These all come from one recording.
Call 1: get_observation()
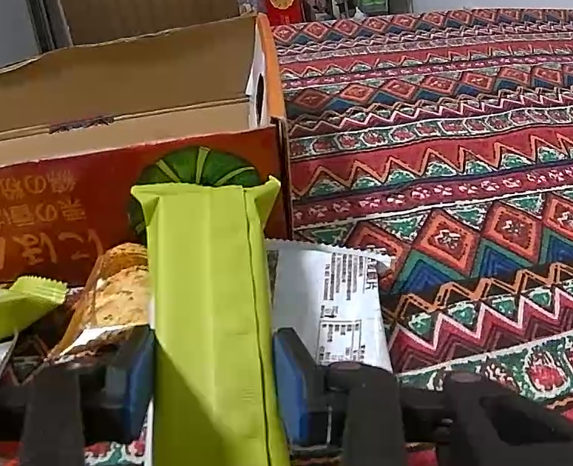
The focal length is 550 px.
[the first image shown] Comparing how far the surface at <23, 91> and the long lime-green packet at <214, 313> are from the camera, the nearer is the long lime-green packet at <214, 313>.
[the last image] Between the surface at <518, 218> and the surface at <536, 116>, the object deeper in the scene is the surface at <536, 116>.
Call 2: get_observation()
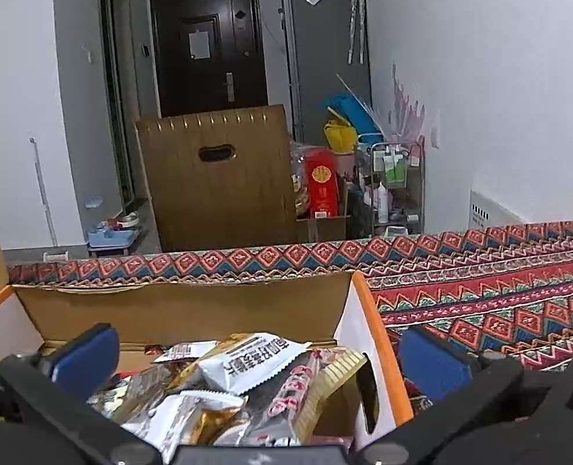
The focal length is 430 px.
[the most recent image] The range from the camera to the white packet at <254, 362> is 23 cm.
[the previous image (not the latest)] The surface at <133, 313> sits 19 cm from the camera.
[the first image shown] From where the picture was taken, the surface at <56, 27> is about 354 cm away.
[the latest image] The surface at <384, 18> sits 225 cm from the camera.
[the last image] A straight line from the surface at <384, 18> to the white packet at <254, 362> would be 248 cm long.
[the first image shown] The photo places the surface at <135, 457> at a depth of 17 cm.
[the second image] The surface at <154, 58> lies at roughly 433 cm from the camera.
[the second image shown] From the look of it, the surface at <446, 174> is 167 cm from the camera.
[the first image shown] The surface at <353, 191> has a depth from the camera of 30 cm.
